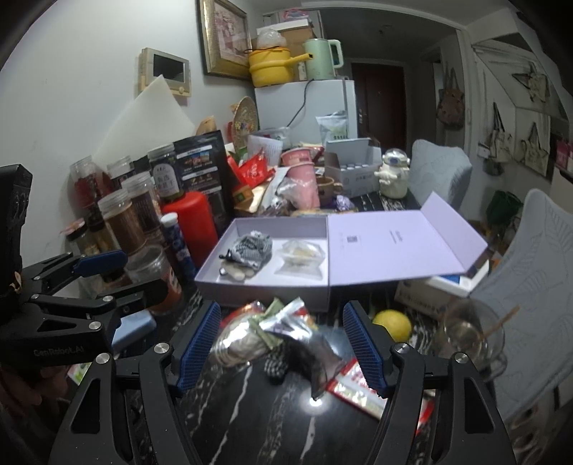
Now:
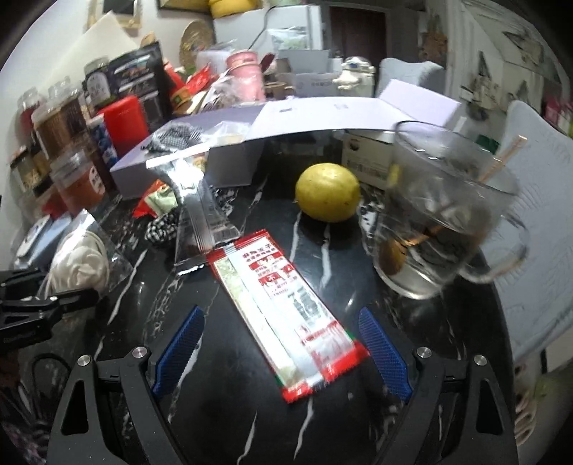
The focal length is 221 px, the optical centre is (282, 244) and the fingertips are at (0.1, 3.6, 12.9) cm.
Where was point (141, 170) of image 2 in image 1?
[230, 289]
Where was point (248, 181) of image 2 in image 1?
[326, 308]
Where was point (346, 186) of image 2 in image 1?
[405, 333]
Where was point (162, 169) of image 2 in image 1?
[279, 329]
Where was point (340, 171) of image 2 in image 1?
[401, 319]
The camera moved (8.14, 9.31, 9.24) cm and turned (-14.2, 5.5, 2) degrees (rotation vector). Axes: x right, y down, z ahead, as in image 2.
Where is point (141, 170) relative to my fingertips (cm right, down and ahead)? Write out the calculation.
In image 1: (230, 289)
Lens distortion: too large to triangulate
Depth by eye ≈ 24.9 cm
Right of the camera ≈ -19.4 cm
Down from the camera ≈ -10.3 cm
Offset = (right, down, depth) - fingertips = (-19.4, -10.3, 24.9) - (0.1, 3.6, 12.9) = (-19.5, -13.9, 12.0) cm
Would the fingertips close on that exact spot? no
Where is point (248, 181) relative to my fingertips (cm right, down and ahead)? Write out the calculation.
In image 1: (326, 308)
Lens distortion: too large to triangulate
Depth by eye ≈ 26.3 cm
Right of the camera ≈ -4.2 cm
Down from the camera ≈ -7.7 cm
Offset = (right, down, depth) - fingertips = (-4.2, -7.7, 26.3) - (0.1, 3.6, 12.9) = (-4.3, -11.3, 13.4) cm
Would the fingertips close on that exact spot? no
